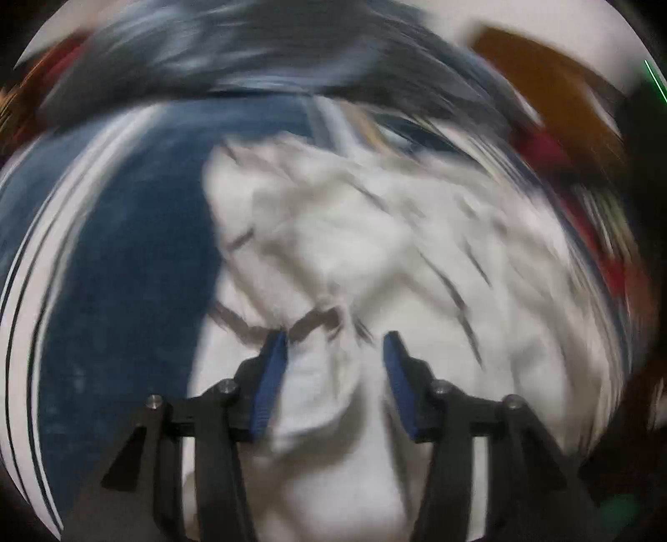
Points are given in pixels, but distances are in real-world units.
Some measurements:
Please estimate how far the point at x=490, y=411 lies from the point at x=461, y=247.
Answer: 6.9 in
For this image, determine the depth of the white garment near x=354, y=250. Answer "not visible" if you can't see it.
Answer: 6.8 in
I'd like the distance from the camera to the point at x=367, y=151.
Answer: 11.2 in
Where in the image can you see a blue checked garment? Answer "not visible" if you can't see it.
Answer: not visible
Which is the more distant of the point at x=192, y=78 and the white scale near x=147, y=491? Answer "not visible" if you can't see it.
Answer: not visible
